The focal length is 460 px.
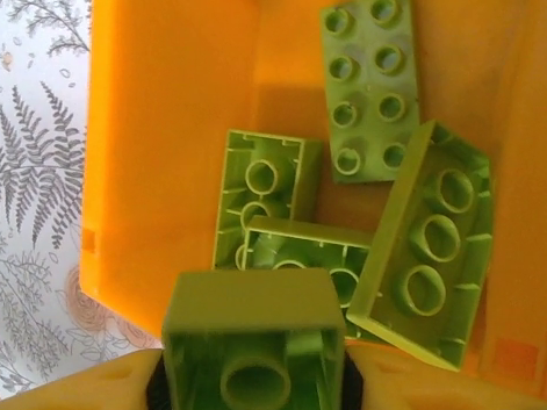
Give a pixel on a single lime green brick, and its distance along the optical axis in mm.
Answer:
(252, 375), 92 mm

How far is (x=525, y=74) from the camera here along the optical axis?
0.256 ft

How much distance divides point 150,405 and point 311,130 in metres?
0.125

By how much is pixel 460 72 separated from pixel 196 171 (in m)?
0.096

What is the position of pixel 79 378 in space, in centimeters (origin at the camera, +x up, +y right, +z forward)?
(-2.9, -3.3, 7.5)

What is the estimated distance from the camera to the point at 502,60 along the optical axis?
14.5 centimetres

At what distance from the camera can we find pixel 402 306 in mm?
122

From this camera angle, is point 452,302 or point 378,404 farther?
point 452,302

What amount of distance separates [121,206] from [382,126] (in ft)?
0.293

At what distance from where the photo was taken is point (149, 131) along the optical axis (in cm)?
14.3

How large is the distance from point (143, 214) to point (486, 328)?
104 mm

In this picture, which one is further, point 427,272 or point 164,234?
point 164,234

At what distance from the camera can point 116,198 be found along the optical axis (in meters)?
0.136

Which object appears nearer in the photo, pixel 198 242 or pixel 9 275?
pixel 198 242

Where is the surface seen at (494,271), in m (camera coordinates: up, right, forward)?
(-0.012, 0.039, 0.083)

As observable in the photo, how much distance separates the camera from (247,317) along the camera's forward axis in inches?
3.26

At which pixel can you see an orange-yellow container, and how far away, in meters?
[164,91], 0.146 meters

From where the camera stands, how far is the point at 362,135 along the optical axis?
158mm

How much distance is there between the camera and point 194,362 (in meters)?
0.090
